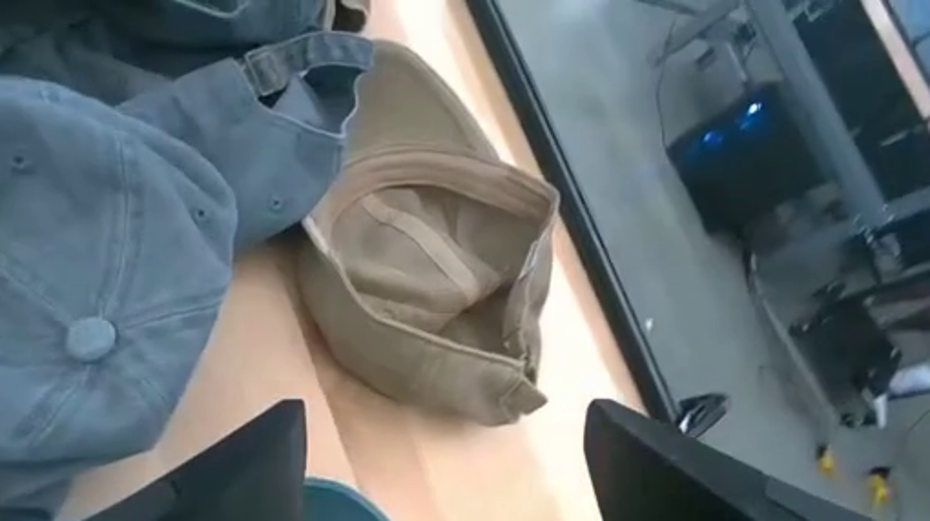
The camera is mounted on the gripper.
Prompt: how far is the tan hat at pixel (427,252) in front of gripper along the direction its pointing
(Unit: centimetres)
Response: 28.3 centimetres

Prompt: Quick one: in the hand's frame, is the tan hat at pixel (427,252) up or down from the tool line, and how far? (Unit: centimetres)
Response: 3.6 centimetres down

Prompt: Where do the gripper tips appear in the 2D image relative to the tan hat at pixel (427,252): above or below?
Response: below

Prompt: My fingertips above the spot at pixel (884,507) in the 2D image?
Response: yes

